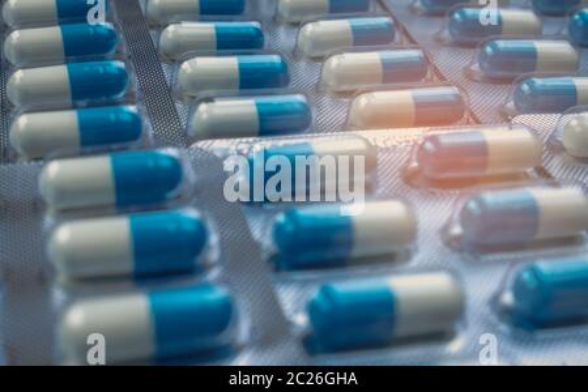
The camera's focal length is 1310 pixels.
Input: Please tell me how long the pill near (150, 323) is.
[A] 3.0 centimeters
[B] 1.8 centimeters
Output: B
Input: What would you say the width of the pill near (150, 323) is (cm)?
Output: 0.7 centimeters
Input: How far back from the lens is the pill near (150, 323)?
[A] 1.3 centimeters
[B] 6.0 centimeters
[C] 12.8 centimeters
[D] 2.8 centimeters
Output: C
